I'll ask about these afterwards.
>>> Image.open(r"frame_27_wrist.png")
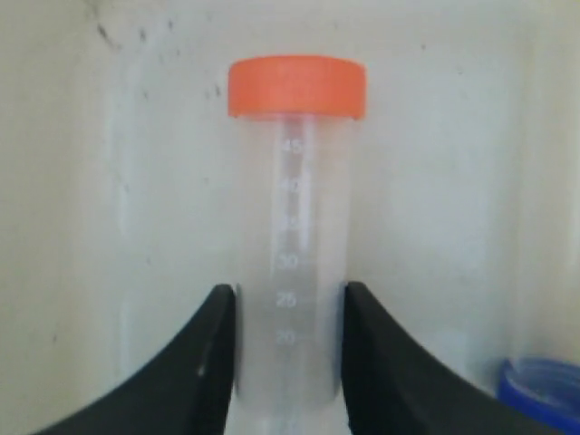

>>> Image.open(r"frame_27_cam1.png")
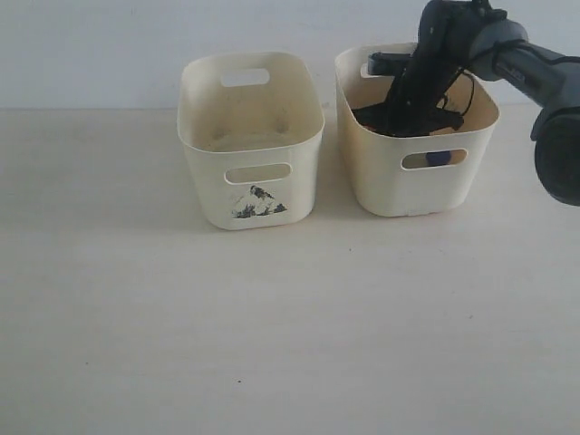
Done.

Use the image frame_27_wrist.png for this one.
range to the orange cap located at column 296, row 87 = 8.4 cm
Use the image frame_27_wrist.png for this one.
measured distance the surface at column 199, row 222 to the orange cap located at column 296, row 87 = 6.0 cm
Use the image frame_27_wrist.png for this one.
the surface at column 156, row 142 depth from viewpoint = 12.8 cm
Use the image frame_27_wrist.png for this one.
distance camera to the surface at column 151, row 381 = 7.2 cm
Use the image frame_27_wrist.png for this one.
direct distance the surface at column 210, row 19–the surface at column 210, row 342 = 8.8 cm
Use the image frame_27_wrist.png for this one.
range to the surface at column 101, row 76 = 12.6 cm
